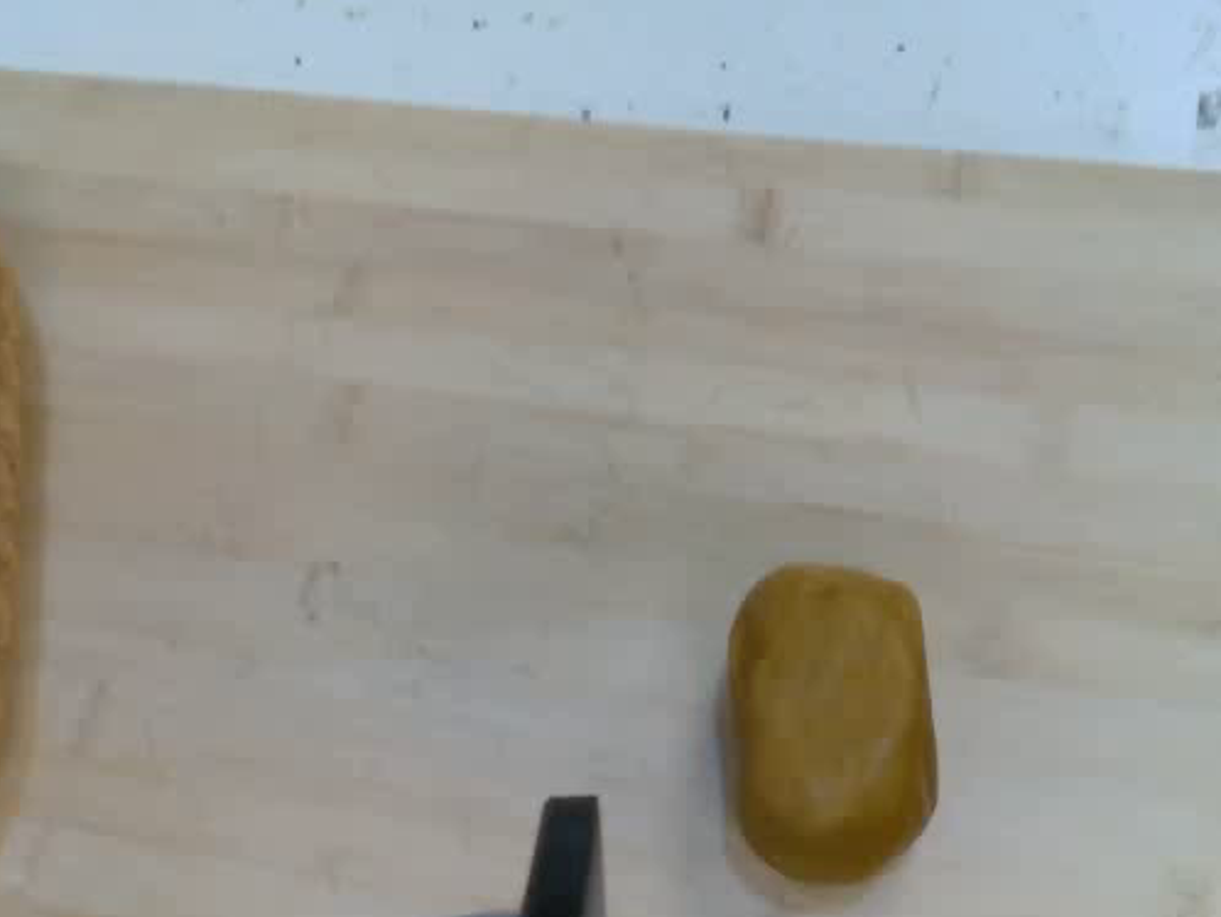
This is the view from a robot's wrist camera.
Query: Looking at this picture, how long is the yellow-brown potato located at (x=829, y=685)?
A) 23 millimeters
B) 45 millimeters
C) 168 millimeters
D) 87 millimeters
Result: D
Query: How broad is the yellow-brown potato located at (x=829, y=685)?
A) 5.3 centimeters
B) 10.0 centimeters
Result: A
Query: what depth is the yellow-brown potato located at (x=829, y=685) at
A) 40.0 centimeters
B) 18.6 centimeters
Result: A
